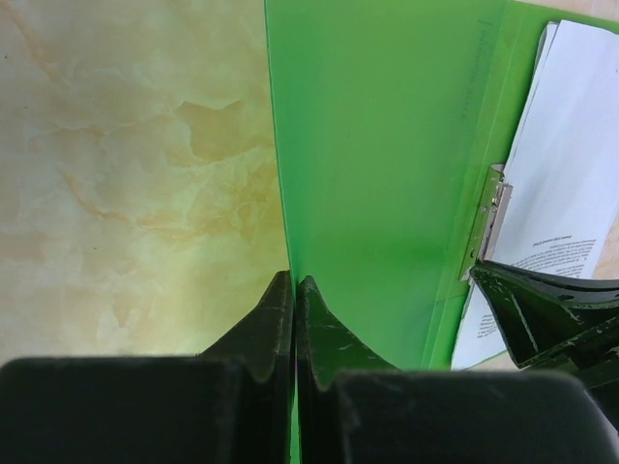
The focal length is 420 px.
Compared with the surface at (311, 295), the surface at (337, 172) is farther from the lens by 11.9 centimetres.
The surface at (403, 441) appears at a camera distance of 3.0 centimetres.
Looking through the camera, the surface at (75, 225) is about 18.0 centimetres away.
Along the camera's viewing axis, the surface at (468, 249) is 33.5 centimetres out.
